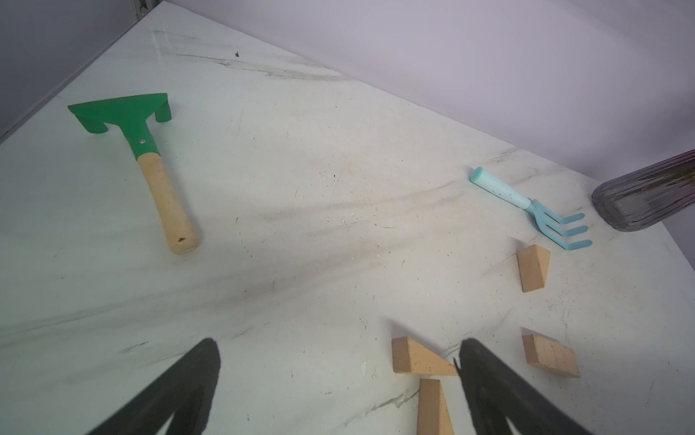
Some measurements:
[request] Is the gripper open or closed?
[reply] It is open.
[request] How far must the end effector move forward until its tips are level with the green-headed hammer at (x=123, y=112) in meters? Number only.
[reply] 0.174
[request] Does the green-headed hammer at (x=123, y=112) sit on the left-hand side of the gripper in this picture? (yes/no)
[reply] Yes
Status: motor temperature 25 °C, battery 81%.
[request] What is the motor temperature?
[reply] 25 °C
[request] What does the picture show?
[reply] A gripper's view of a pale marbled surface holding a few hand tools, some wooden blocks and a dark translucent object at the right edge.
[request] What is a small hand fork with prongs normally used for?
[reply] It is normally used for loosening or raking soil.
